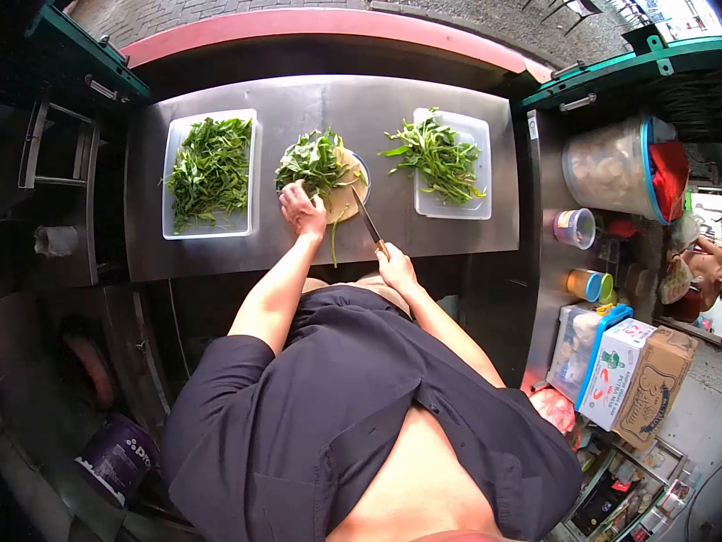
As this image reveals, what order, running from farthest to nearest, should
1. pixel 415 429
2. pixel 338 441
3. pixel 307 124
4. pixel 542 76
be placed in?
pixel 542 76 → pixel 307 124 → pixel 415 429 → pixel 338 441

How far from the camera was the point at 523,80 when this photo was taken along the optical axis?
816 mm

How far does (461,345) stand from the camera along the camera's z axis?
1.639 ft

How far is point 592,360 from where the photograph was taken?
746 millimetres

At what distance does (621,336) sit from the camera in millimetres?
630

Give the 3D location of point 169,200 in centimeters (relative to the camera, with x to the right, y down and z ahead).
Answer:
(-54.8, -19.8, 63.1)

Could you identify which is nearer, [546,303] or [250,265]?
[250,265]

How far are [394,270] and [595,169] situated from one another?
819mm

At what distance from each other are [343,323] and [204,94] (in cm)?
77.9

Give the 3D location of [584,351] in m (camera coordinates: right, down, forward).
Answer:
(0.904, 0.331, 0.823)

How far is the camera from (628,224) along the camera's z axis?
2.421 feet

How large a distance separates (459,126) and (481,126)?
0.299ft

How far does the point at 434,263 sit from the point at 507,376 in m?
0.877

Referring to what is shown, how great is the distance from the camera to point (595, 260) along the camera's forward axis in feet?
3.120

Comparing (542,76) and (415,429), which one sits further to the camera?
(542,76)

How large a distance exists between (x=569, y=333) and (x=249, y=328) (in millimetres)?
1166

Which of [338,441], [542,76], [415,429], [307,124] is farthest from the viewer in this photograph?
[542,76]

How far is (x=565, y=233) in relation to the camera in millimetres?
816

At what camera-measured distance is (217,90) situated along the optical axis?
2.034 ft

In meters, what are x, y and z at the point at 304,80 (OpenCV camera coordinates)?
(-0.182, -0.577, 0.687)

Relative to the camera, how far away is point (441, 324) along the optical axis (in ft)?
1.768

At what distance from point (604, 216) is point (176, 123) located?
164.9 cm

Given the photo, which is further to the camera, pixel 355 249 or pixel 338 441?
pixel 355 249
